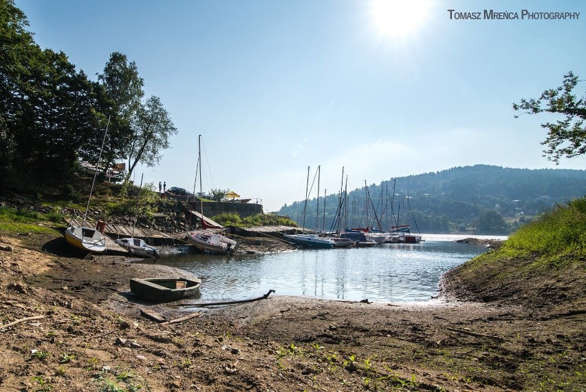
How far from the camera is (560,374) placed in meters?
6.40

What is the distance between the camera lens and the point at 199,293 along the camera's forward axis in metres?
17.7

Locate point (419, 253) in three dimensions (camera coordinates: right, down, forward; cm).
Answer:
(2240, 1008, 5997)

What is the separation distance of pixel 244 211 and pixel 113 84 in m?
31.7

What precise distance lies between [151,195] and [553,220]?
148ft

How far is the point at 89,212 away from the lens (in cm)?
3862

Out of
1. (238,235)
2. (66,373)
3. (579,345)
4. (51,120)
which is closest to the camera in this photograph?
(66,373)

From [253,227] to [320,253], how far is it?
14394 millimetres

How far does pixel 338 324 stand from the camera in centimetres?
1130

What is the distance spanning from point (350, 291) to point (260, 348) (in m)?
14.9

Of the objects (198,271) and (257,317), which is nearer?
(257,317)

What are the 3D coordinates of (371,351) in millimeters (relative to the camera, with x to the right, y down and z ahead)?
(1949, 3847, 8406)

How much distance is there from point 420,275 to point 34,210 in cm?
3662

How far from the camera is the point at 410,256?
52.4 m

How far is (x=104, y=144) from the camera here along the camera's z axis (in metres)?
42.9

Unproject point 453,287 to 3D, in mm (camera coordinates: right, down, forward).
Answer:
(9634, 5487, 20375)

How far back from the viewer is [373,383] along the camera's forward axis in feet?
20.3

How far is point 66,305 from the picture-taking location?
1084 centimetres

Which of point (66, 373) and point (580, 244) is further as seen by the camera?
point (580, 244)

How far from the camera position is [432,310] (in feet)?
45.7

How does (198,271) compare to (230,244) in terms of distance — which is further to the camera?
(230,244)

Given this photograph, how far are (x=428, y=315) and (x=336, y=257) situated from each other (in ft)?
117

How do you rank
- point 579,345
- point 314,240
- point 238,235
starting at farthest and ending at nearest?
point 314,240 > point 238,235 > point 579,345
